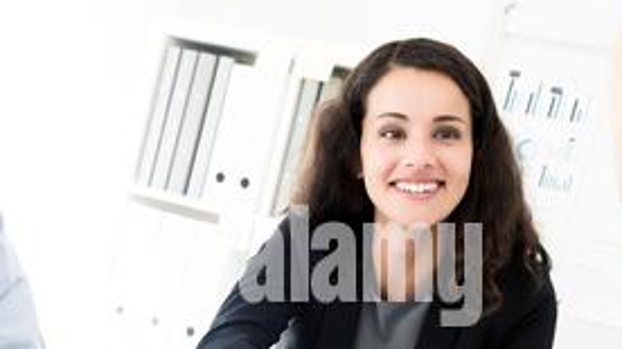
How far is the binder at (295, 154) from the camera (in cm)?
265.8
